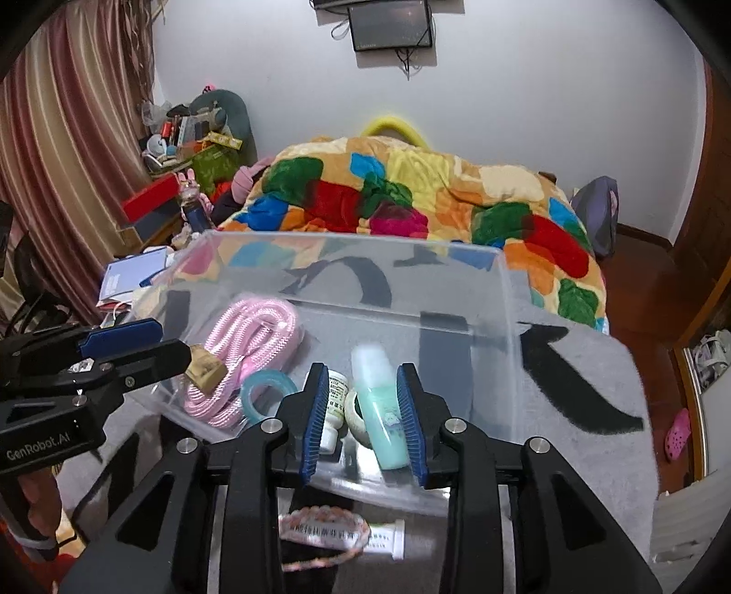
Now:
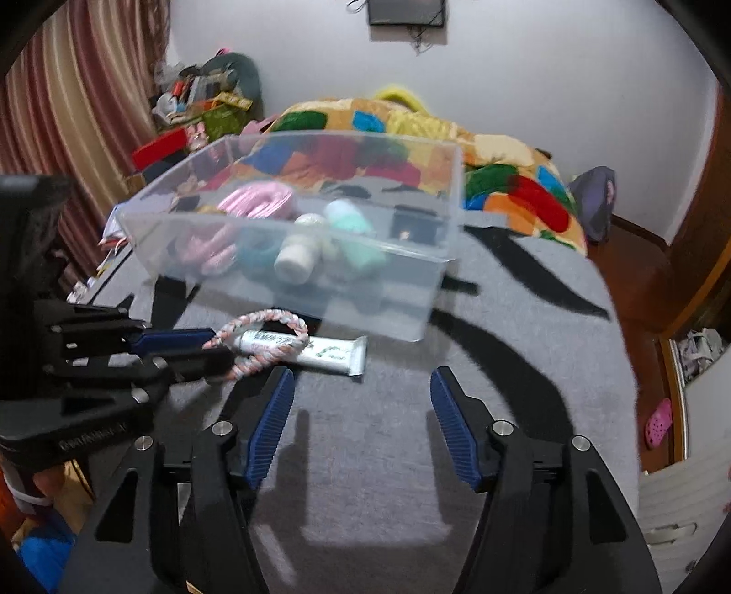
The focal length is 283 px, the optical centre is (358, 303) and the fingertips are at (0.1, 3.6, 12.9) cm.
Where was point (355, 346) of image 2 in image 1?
[394, 531]
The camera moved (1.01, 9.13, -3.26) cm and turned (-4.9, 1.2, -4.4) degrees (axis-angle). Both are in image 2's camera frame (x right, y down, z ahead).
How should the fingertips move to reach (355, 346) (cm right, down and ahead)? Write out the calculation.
In image 1: (394, 531)
Lens distortion: too large to triangulate
Depth ~ 15.7 cm
Right of the camera = (x - centre x) * depth / focal length = (355 - 358) * 15.7 / 283 = -0.2 cm
Down from the camera = (y - centre y) * depth / focal length = (346 - 303) * 15.7 / 283 = 2.4 cm
Offset = (right, down, depth) - fingertips = (-0.2, 2.4, 15.7) - (0.1, 3.6, 12.9) = (-0.3, -1.2, 2.8) cm
Would closing now pinch that exact spot? no
